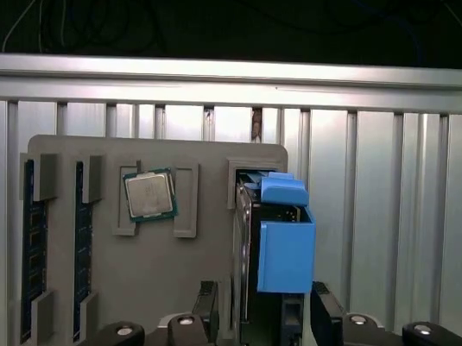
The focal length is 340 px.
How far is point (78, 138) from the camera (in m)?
0.272
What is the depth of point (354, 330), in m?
0.106
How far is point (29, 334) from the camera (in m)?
0.254
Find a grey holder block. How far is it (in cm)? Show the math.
Location: (186, 186)
Edges: (185, 237), (187, 162)
Size in the image = sqrt((187 - 185)**2 + (237 - 162)**2) = 75 px
Actual size ~ 5.8 cm
Distance = focal length * actual size / size in the image = 340 * 5.8 / 75 = 26.3 cm
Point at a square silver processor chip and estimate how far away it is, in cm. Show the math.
Location: (148, 189)
Edges: (146, 172), (153, 215)
Size in the image = sqrt((153 - 146)**2 + (215 - 172)**2) = 44 px
Actual size ~ 3.3 cm
Distance = focal length * actual size / size in the image = 340 * 3.3 / 44 = 25.5 cm
